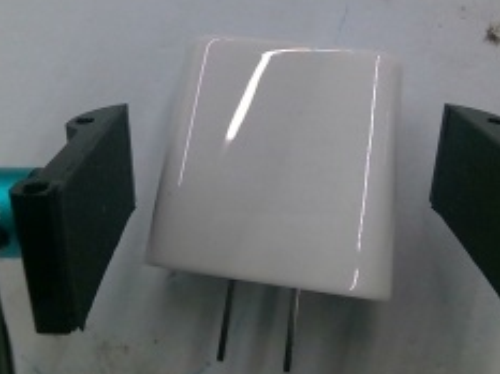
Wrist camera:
9 centimetres of clearance, enough for the glossy white plug adapter located at [275, 209]? Answer: Yes.
